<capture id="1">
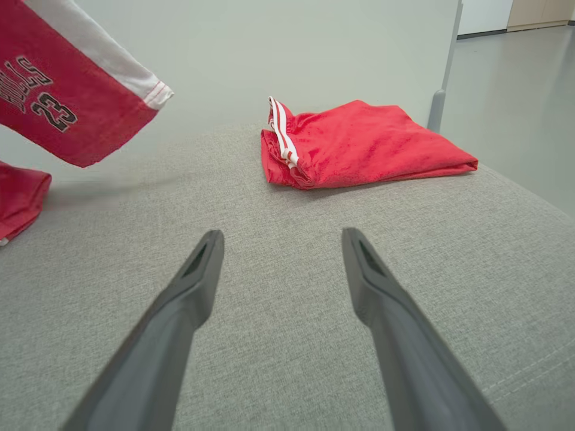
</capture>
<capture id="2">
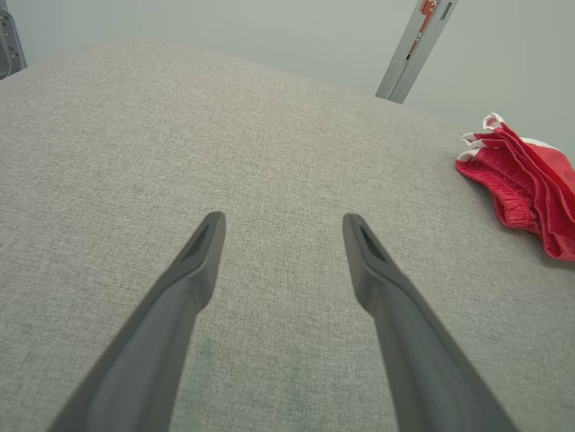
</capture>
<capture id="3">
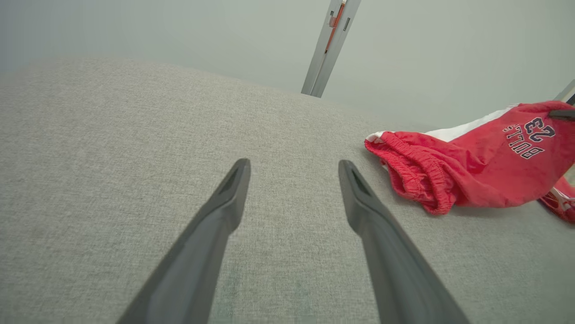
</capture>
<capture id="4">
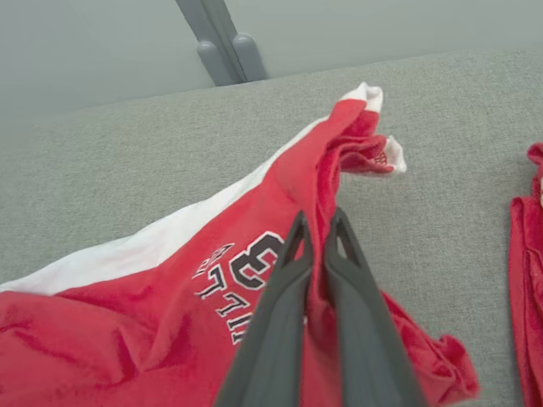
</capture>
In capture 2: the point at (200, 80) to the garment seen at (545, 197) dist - 349 millimeters
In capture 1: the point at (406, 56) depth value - 852 millimeters
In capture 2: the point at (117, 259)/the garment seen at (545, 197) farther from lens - the garment seen at (545, 197)
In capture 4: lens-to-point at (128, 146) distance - 322 millimeters
